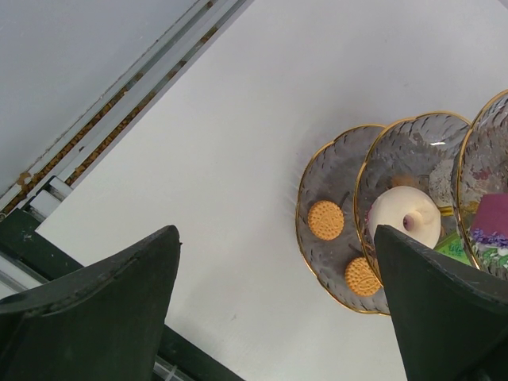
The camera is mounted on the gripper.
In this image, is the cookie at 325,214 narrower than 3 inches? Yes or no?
yes

